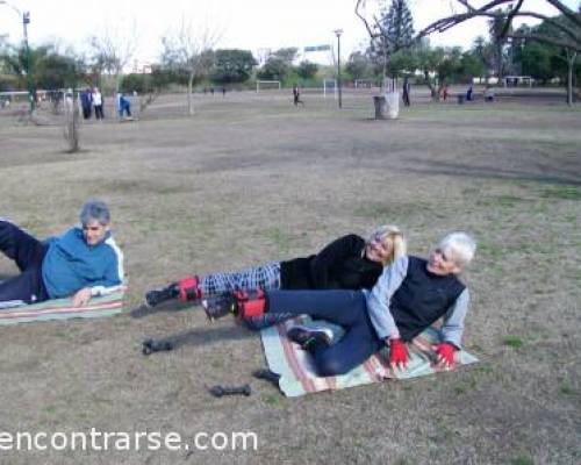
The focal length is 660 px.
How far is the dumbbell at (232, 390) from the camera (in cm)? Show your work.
Edges: (209, 391), (251, 390)
True size: about 24.5 cm
Apparent size = sqrt((251 - 209)^2 + (391 - 390)^2) = 42 px
Depth = focal length * true size / apparent size = 660 * 24.5 / 42 = 385.0 cm
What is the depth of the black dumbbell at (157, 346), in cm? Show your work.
Edges: (141, 350), (173, 344)
True size: about 21.6 cm
Apparent size = sqrt((173 - 141)^2 + (350 - 344)^2) = 33 px
Depth = focal length * true size / apparent size = 660 * 21.6 / 33 = 432.0 cm
